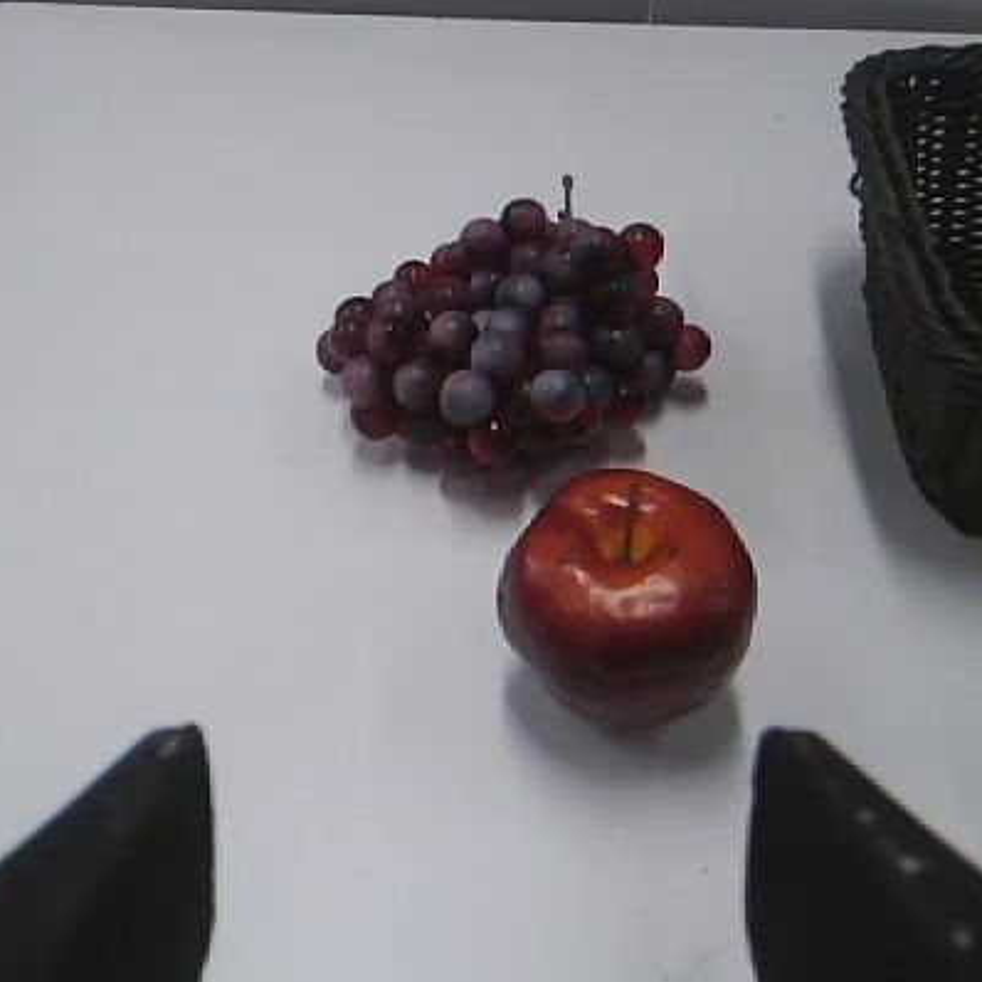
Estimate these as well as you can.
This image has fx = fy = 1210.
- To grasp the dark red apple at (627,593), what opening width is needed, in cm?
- Roughly 6.8 cm.
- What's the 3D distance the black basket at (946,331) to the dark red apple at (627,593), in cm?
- Looks like 12.8 cm.
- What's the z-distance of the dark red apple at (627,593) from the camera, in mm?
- I'd say 315 mm.
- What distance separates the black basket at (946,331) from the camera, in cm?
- Its depth is about 35.5 cm.
